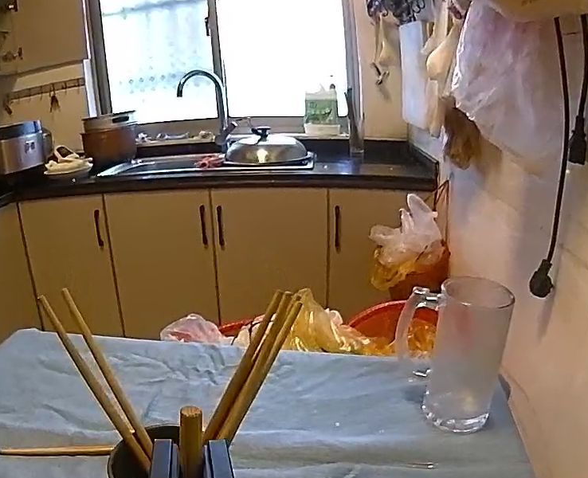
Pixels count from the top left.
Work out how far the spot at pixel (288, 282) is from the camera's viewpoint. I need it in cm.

158.9 cm

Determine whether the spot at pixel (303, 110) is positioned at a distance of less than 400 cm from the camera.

yep

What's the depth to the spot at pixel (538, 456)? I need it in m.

0.622 m

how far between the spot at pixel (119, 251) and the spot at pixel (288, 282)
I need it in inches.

22.9 in

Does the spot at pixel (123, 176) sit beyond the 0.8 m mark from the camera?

yep

